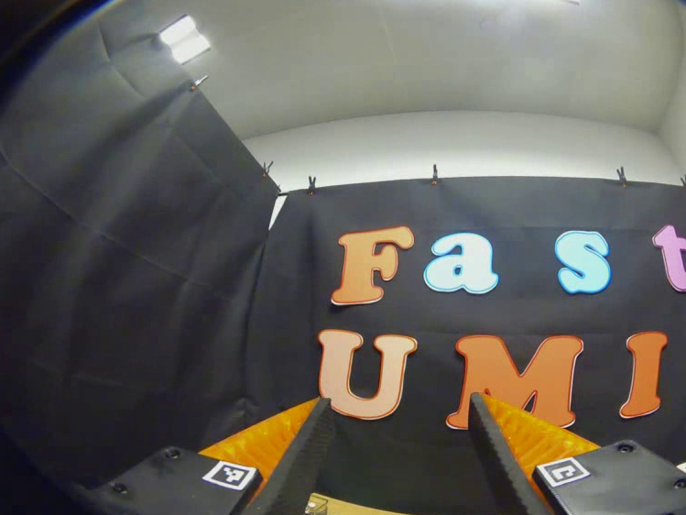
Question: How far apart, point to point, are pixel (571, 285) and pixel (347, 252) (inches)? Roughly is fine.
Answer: Around 30 inches.

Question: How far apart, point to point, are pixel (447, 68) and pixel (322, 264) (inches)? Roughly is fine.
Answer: Around 85 inches.

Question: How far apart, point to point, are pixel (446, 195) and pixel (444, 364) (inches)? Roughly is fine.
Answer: Around 28 inches.

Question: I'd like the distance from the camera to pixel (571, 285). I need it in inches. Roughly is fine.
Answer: Somewhere near 25 inches.

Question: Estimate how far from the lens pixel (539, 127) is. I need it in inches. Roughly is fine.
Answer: That's 74 inches.

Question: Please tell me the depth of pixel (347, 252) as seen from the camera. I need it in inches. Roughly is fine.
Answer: It's 42 inches away.

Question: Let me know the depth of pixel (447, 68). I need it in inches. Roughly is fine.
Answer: Around 71 inches.

